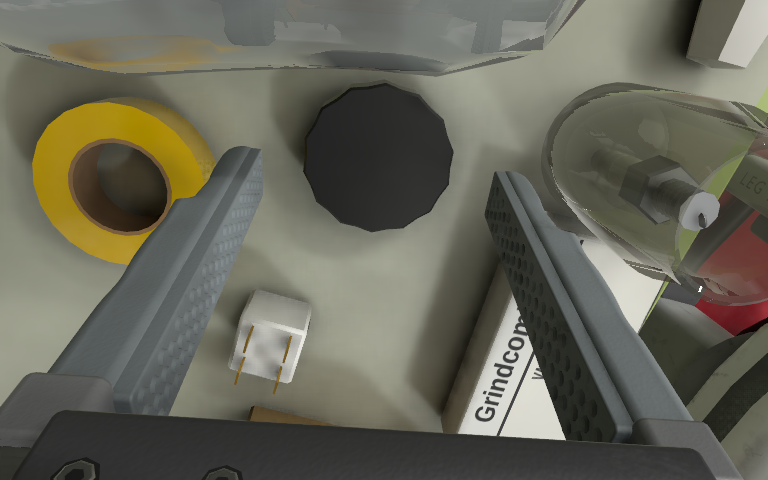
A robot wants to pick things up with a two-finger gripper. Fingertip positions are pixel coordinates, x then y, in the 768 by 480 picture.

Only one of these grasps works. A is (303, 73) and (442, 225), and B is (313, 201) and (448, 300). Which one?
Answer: A

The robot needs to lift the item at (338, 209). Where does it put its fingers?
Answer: [[279, 160], [476, 146]]

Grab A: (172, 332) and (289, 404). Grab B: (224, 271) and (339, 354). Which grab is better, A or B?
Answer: B

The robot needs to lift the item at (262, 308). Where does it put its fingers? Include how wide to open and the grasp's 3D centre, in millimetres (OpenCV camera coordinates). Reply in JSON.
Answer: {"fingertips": [[217, 314], [327, 343]], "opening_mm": 51, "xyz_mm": [-50, 40, 228]}

